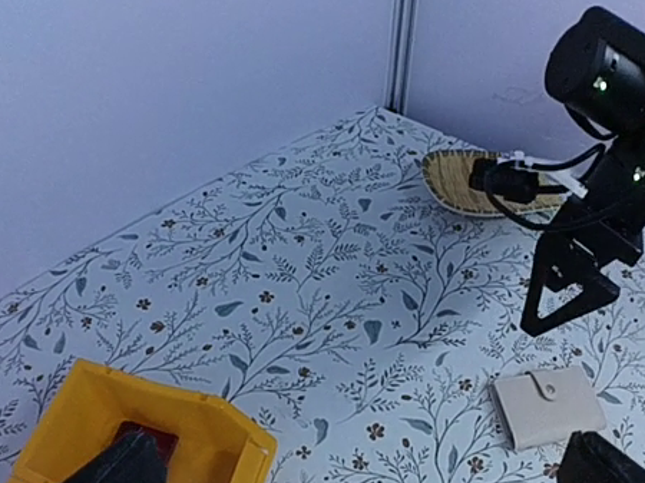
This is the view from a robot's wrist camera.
### Where along the depth axis is the point at (191, 341), counting from the camera? Reply in plain English.
It's 49.4 cm away.

### From where the camera sits, does the point at (370, 164) lie nearer than the point at (599, 384)?
no

### Please verify whether the lens is less than 10 cm from the point at (615, 166).
no

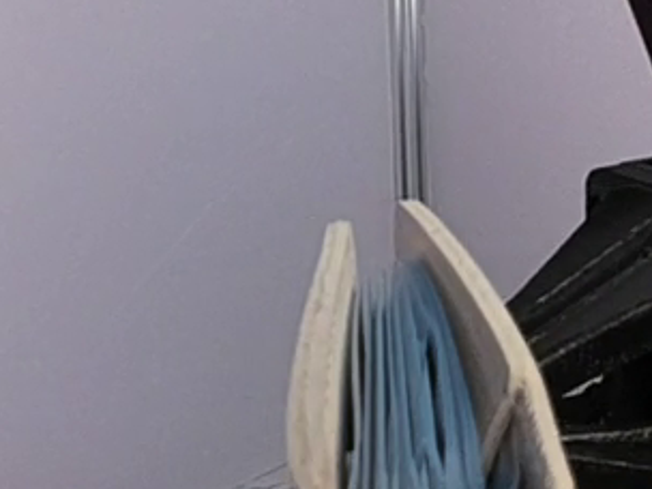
### Where along the depth axis is the point at (95, 82), counting from the camera? Reply in plain English.
It's 64.0 cm away.

### From where the camera sits, does the point at (490, 219) lie nearer than the point at (86, 9)?
no

### Please verify whether the lens is less than 38 cm from the point at (588, 56).
no

